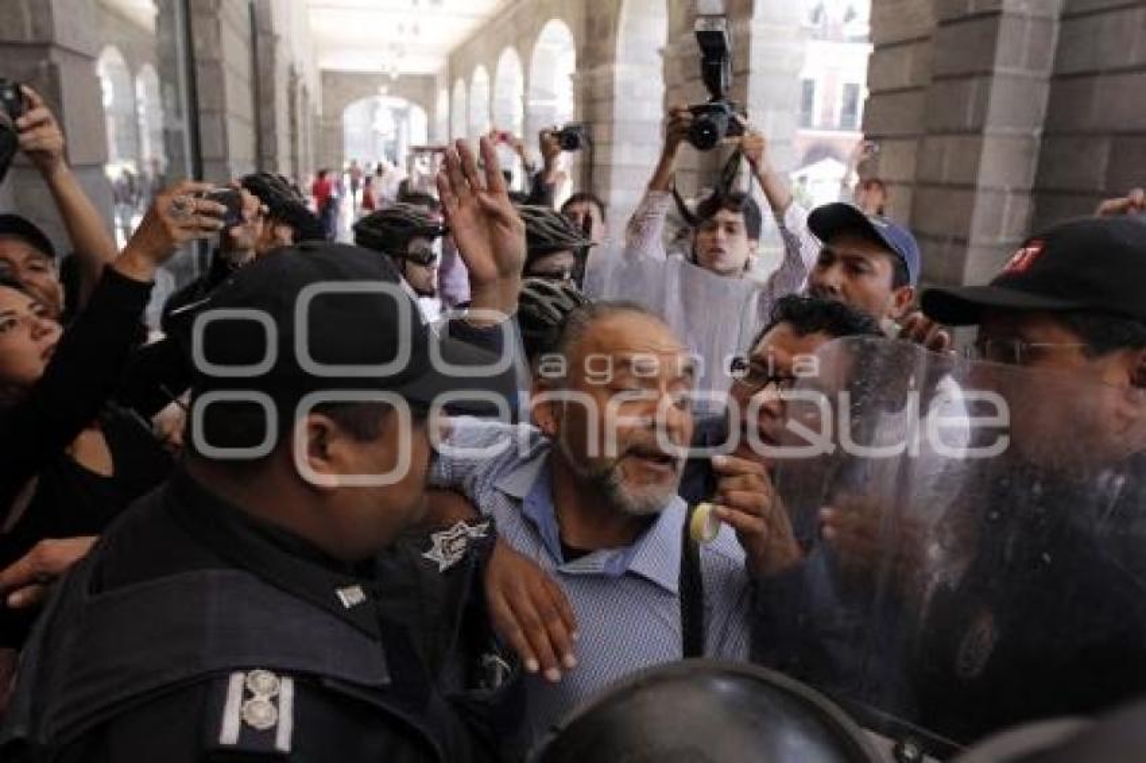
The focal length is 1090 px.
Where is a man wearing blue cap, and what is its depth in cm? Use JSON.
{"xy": [864, 262], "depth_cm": 222.1}
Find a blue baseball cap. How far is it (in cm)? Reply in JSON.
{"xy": [870, 229], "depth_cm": 221.6}
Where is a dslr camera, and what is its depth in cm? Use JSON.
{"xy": [716, 86], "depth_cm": 305.5}
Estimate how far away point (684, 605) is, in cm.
146.5
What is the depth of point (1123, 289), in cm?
141.5
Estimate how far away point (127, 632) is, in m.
1.146
